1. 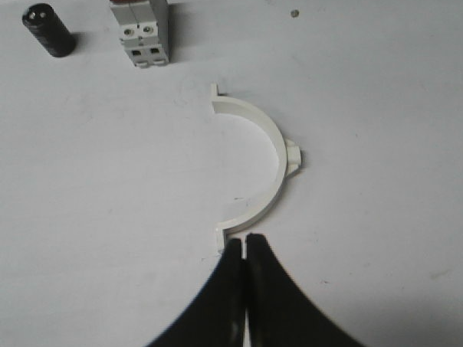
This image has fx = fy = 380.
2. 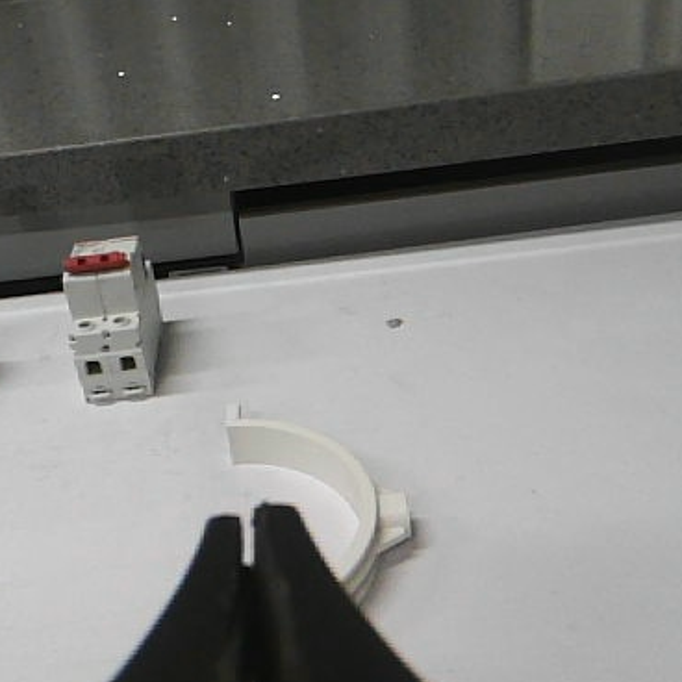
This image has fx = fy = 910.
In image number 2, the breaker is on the left.
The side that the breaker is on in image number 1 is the left.
